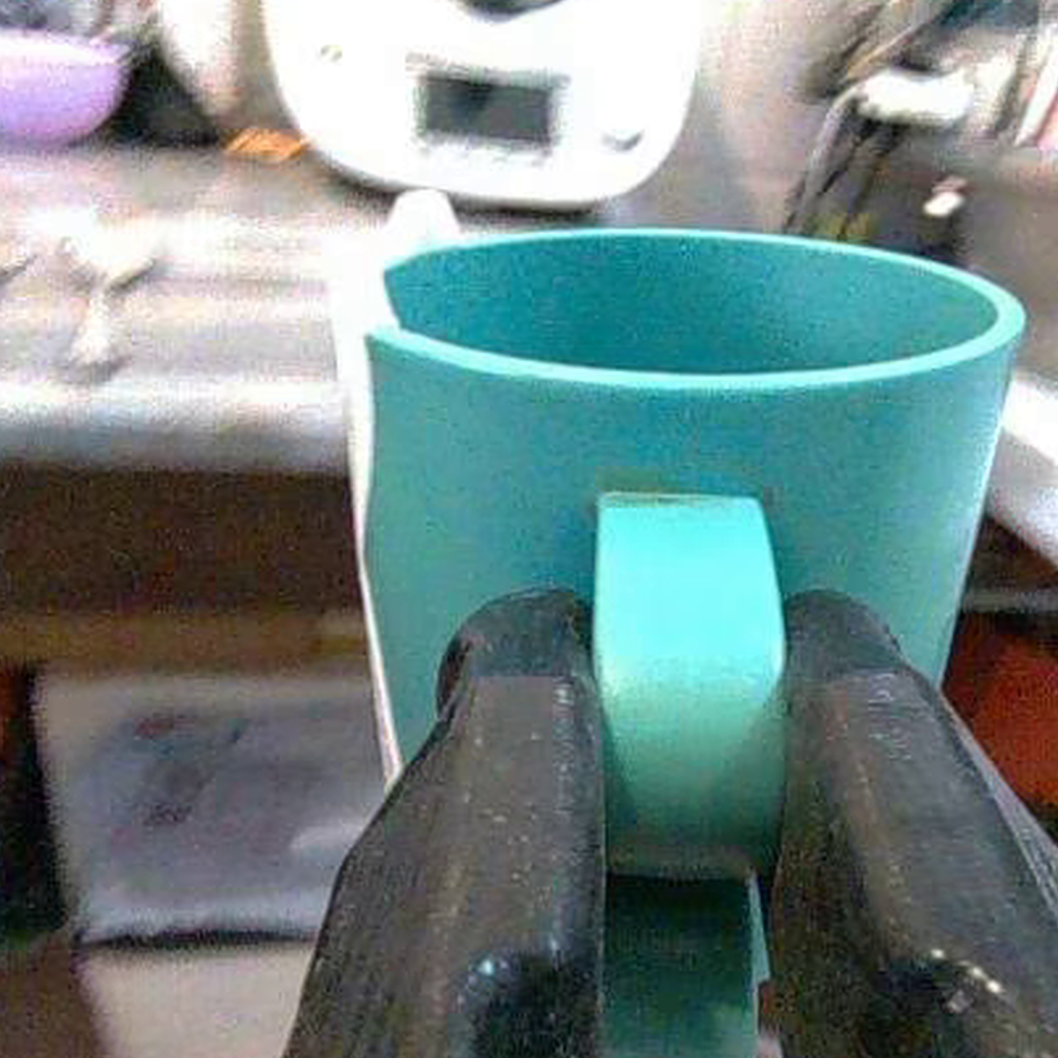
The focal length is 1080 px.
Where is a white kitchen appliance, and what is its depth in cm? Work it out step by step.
Location: (480, 80)
Edge pixels: (277, 84), (693, 84)
Span in pixels = 693 - 277 = 416 px
True span ≈ 28.3 cm
Depth = focal length · true span / span in pixels = 1080 · 28.3 / 416 = 73.5 cm
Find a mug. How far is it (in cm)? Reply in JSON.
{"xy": [677, 427], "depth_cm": 9.3}
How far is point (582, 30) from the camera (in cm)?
74.3
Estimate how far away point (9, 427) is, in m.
0.348
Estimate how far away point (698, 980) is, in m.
0.090
